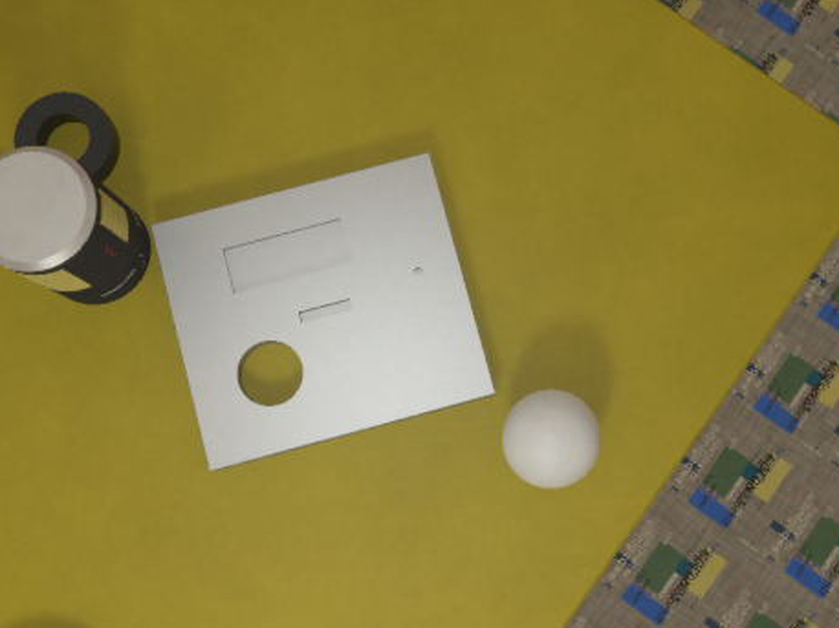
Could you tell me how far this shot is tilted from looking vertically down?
8°
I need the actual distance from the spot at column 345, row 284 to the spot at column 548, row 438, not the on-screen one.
155 millimetres
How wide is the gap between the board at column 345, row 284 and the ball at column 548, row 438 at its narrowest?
15 millimetres
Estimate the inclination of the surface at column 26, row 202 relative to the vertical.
90°
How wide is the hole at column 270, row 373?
39 millimetres
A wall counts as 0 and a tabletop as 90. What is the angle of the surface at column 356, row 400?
90°
